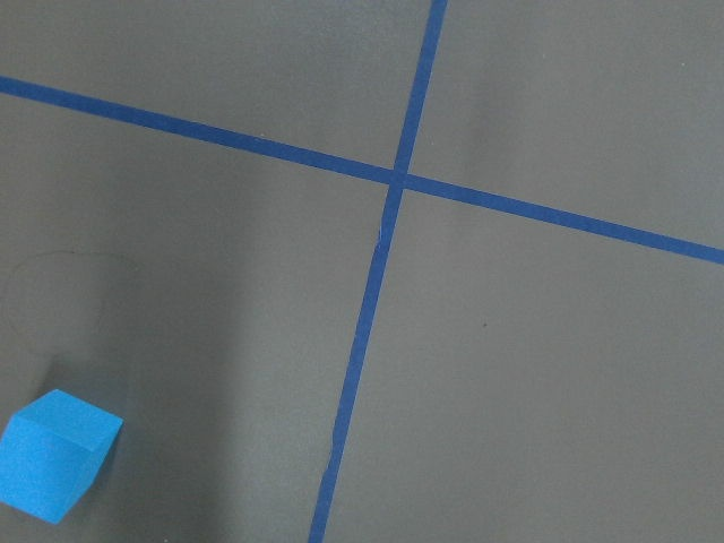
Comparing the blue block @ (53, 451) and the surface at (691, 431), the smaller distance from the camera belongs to the blue block @ (53, 451).
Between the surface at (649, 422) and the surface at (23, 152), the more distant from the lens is the surface at (649, 422).
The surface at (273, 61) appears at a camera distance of 0.341 meters.
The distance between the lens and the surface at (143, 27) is 0.331 meters.
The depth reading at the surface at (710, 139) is 0.377 meters.
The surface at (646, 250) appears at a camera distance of 0.377 meters.
